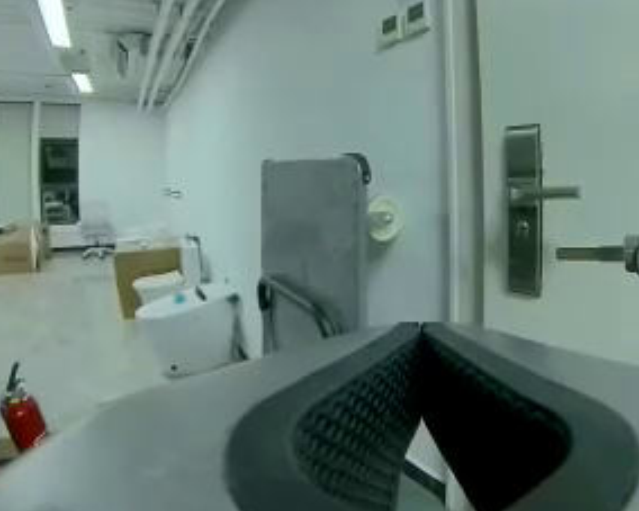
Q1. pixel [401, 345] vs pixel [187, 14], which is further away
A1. Pixel [187, 14]

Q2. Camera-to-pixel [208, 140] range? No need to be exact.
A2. Approximately 2.7 metres

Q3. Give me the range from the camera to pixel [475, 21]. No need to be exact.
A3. Approximately 0.6 metres

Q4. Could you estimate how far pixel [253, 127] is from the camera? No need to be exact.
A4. Approximately 1.8 metres

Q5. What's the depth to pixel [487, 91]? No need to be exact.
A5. Approximately 0.6 metres

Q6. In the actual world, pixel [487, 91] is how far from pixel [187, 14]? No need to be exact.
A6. Approximately 2.4 metres

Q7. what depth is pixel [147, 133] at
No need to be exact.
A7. Approximately 4.7 metres

